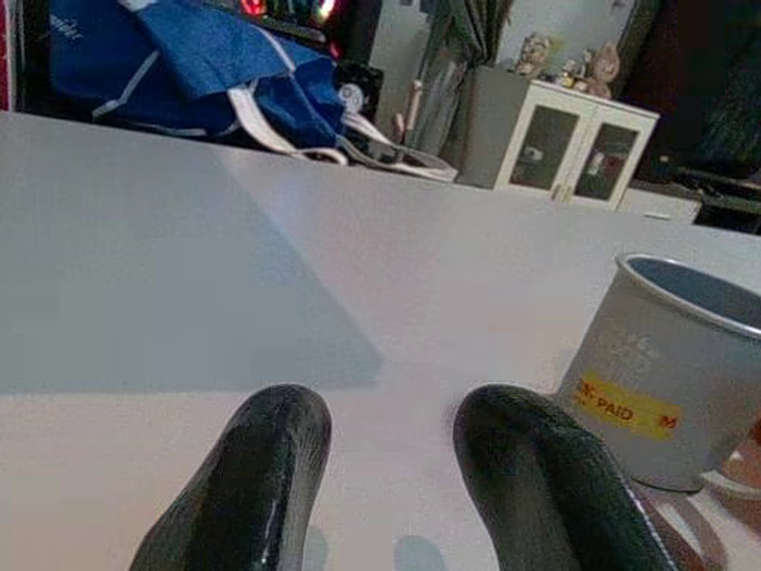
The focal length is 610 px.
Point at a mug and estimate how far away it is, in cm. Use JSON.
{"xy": [679, 379], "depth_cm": 24.5}
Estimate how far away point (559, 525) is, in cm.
6.9
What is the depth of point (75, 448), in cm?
19.3
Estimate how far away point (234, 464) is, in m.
0.07
